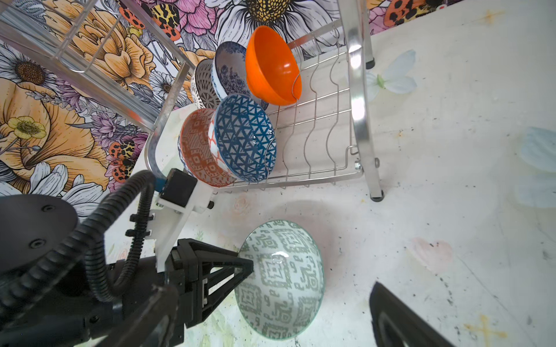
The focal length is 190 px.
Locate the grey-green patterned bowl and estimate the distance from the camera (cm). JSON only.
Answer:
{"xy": [282, 279], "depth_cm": 26.5}

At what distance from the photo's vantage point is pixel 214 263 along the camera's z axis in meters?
0.207

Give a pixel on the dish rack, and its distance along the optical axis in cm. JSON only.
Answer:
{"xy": [358, 105], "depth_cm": 15.4}

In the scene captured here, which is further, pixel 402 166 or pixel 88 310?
pixel 402 166

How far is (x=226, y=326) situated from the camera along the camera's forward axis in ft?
0.957

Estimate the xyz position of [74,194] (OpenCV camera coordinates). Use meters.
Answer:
(-0.617, 0.030, 0.606)

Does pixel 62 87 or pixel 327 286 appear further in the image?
pixel 62 87

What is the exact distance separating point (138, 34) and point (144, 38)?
1.3 cm

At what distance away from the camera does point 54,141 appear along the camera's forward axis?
571 mm

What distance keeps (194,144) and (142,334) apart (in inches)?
11.55

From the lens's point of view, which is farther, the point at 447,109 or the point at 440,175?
the point at 447,109

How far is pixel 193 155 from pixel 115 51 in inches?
19.95

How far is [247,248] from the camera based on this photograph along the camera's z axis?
27.1cm

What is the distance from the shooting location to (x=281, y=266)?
0.273 m

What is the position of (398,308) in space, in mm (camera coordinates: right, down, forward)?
(47, 44, 73)

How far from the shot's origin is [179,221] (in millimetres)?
195

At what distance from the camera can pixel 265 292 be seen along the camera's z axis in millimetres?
258

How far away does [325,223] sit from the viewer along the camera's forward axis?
27.5cm

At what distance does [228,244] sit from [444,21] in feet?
1.591
